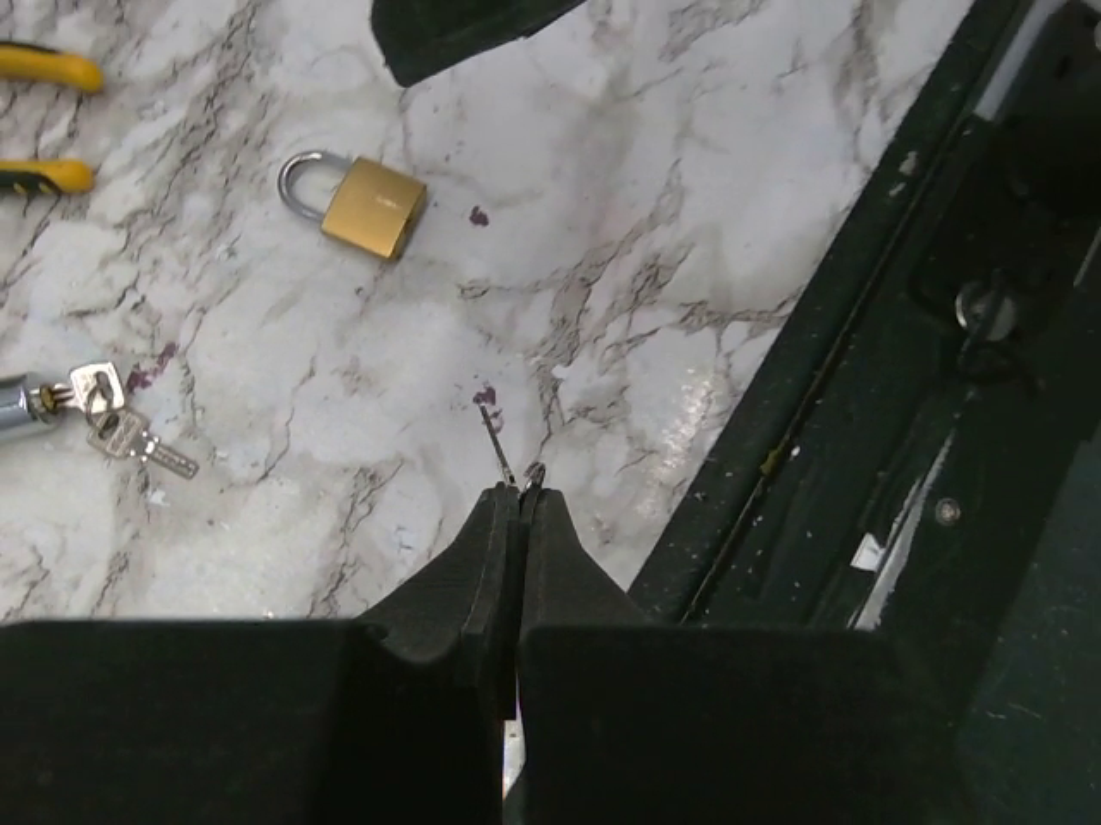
<question>If you removed whichever of the thin key near (x=97, y=387) or the brass padlock near (x=375, y=207) is further left in the image, which would remain?</question>
<answer>The brass padlock.</answer>
<question>If this photo were flipped top to bottom, would the thin key near (x=97, y=387) appear to the right or left of the brass padlock near (x=375, y=207)?</question>
<answer>Left.</answer>
